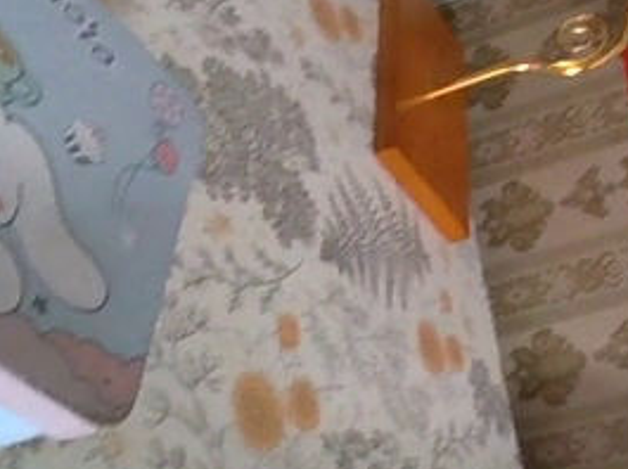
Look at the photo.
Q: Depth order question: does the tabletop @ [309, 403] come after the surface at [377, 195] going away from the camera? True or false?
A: false
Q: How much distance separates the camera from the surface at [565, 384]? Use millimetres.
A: about 768mm
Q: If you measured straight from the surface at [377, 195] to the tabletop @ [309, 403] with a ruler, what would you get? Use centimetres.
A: about 19.4cm
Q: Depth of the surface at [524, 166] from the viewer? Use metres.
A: about 0.832m
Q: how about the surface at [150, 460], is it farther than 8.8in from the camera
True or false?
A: true
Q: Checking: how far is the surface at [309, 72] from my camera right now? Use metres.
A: about 0.598m
